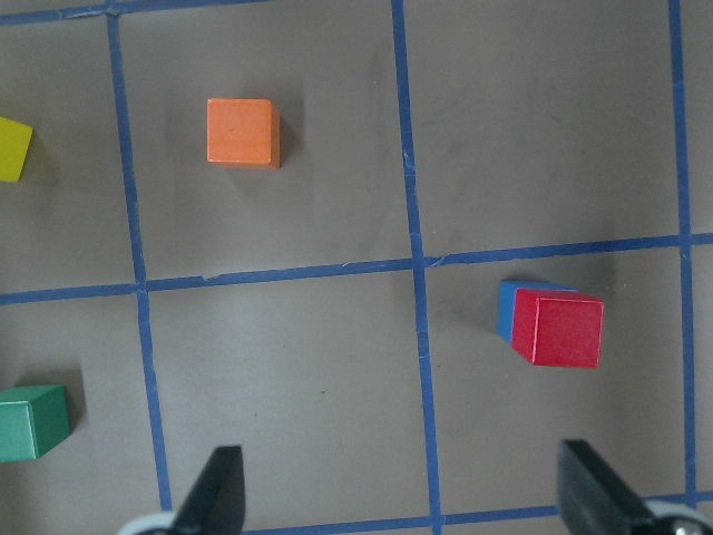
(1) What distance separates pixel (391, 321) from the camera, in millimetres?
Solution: 461mm
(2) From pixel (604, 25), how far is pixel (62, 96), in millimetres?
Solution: 467mm
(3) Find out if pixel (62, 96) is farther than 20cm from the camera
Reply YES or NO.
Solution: YES
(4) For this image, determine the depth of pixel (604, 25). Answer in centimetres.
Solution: 43.9cm
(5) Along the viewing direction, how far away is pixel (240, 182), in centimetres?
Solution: 45.0cm
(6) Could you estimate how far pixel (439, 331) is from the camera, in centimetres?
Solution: 46.2cm
